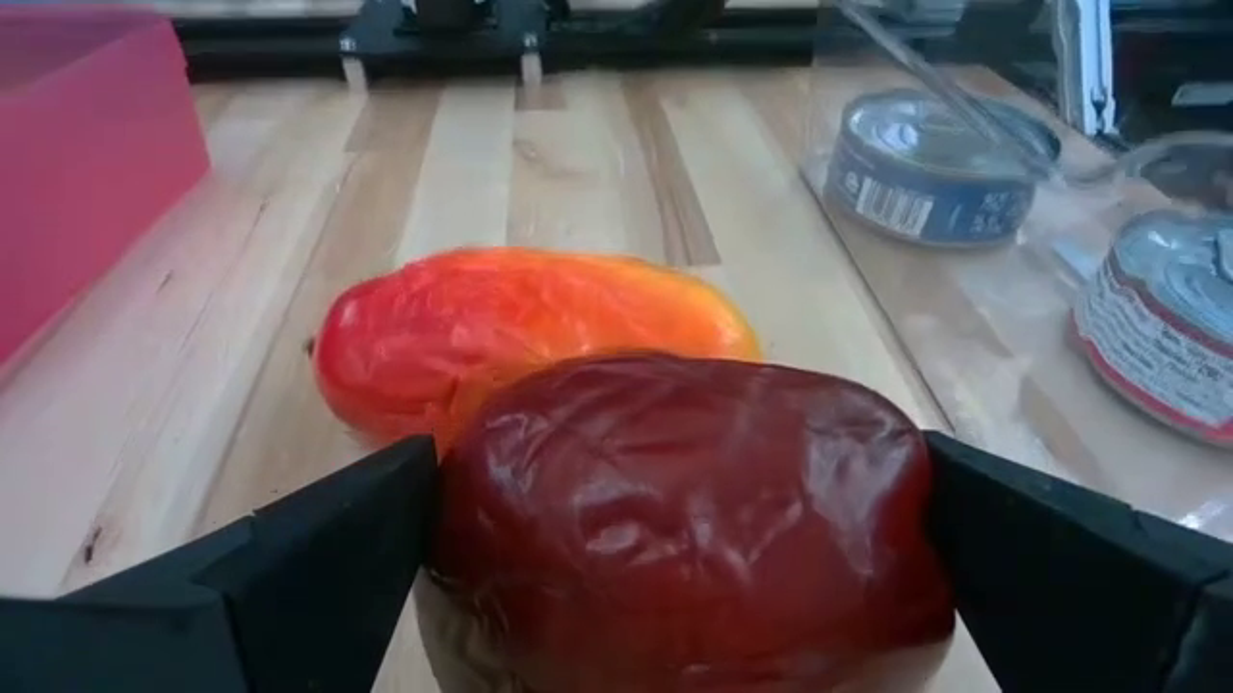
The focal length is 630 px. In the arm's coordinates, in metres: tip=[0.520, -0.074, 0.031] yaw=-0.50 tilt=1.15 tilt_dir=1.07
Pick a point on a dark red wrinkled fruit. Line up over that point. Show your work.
Dark red wrinkled fruit: at (696, 511)
Going straight down, the gripper lands at: (678, 461)
Error right in the image ≈ 0.000 m
Error up in the image ≈ -0.023 m
Image right, in the arm's axes = (cos(yaw), sin(yaw)) = (cos(-0.50), sin(-0.50)) = (0.878, -0.479)
Image up, in the arm's axes = (-sin(yaw), cos(yaw)) = (0.479, 0.878)
Move = error right × image right + error up × image up = 0.000 × (0.878, -0.479) + (-0.023) × (0.479, 0.878) = (-0.011, -0.020) m
Goal = tip + move = (0.520, -0.074) + (-0.011, -0.020) = (0.509, -0.094) m
Length of the move = √((-0.011)² + (-0.020)²) = 0.023 m
Lined up already (within 0.02 m)? 0.023 ≥ 0.02, so no
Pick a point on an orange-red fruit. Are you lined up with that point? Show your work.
Orange-red fruit: at (521, 330)
Going straight down, the gripper lands at: (678, 461)
Error right in the image ≈ -0.034 m
Error up in the image ≈ 0.043 m
Image right, in the arm's axes = (cos(yaw), sin(yaw)) = (cos(-0.50), sin(-0.50)) = (0.878, -0.479)
Image up, in the arm's axes = (-sin(yaw), cos(yaw)) = (0.479, 0.878)
Move = error right × image right + error up × image up = -0.034 × (0.878, -0.479) + 0.043 × (0.479, 0.878) = (-0.009, 0.054) m
Goal = tip + move = (0.520, -0.074) + (-0.009, 0.054) = (0.511, -0.020) m
Length of the move = √((-0.009)² + 0.054²) = 0.055 m
Lined up (within 0.02 m)? 0.055 ≥ 0.02, so no
